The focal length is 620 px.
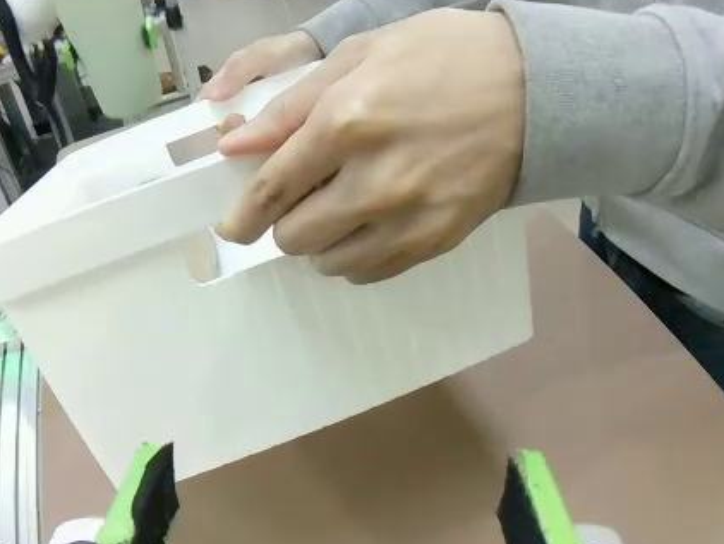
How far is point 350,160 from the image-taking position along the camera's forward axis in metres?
0.22

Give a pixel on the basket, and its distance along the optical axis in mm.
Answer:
(263, 337), 318 mm

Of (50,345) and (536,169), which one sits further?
(50,345)

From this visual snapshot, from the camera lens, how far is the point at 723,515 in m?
0.41

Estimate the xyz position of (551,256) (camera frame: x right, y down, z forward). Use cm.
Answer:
(21.1, -1.7, 66.3)

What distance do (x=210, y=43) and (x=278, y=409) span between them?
4.25 m

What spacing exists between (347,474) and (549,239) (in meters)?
0.36

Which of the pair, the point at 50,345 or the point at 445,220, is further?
the point at 50,345

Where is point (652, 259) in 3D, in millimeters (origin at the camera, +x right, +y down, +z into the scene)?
(309, -12, 605)

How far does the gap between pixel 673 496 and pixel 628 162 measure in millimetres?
331

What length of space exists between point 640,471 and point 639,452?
0.02 metres

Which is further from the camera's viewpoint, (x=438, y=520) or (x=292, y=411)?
(x=438, y=520)

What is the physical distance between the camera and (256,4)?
4.80m

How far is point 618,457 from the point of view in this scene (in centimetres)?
46.5

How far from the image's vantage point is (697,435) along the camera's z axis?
467 mm

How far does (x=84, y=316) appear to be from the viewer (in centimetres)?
28.0

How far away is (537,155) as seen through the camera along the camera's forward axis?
0.22 meters

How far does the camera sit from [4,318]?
0.84 meters
